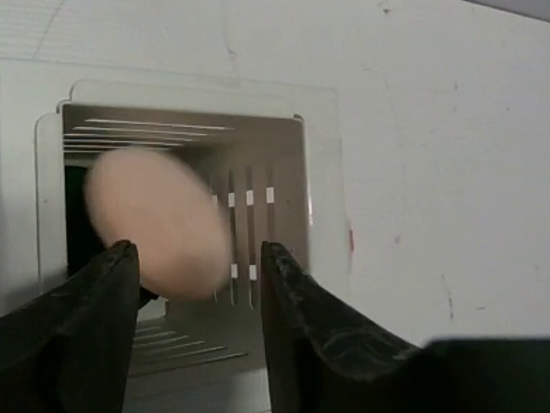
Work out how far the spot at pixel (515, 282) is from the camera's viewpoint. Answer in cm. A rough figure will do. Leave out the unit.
45

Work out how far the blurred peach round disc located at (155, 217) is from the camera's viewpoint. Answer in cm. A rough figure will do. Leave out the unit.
19

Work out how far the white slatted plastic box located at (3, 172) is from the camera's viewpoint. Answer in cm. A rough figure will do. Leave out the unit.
12

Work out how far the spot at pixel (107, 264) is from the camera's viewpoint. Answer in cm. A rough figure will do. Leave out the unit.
12

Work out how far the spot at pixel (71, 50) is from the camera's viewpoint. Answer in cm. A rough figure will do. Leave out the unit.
26

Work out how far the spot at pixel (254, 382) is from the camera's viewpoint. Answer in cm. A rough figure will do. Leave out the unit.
16

